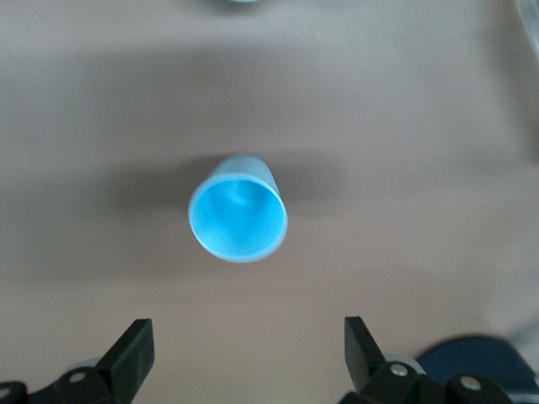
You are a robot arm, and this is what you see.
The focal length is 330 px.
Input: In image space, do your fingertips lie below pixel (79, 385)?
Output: no
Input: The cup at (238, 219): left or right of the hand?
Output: left
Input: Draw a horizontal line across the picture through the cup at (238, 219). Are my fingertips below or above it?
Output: below
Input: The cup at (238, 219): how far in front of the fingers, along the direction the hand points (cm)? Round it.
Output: 17
